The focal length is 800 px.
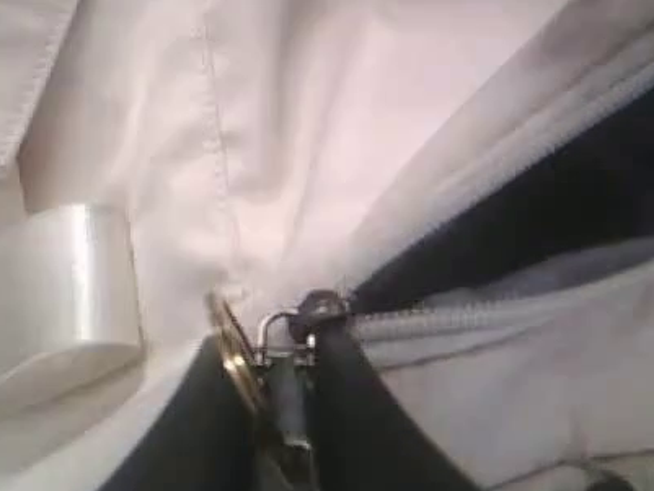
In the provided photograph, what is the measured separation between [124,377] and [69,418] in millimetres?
17

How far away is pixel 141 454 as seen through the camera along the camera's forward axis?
86mm

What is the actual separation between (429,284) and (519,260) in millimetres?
24

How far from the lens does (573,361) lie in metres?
0.164

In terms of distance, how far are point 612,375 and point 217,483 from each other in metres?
0.105

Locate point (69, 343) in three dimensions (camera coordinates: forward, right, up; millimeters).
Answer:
(184, -59, -23)

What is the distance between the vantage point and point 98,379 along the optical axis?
19.8 centimetres

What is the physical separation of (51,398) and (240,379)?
112mm

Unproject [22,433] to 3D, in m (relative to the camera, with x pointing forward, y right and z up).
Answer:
(0.198, -0.075, -0.046)

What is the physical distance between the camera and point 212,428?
0.299 ft

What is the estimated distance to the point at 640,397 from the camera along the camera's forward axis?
0.163 meters

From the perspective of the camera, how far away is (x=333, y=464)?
9.4 cm

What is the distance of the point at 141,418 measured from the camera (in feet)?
0.607

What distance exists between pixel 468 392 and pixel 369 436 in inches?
2.72

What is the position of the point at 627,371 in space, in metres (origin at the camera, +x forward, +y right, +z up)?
(0.166, 0.058, -0.024)

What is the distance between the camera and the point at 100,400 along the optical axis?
19.6cm

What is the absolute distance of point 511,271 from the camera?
0.181m
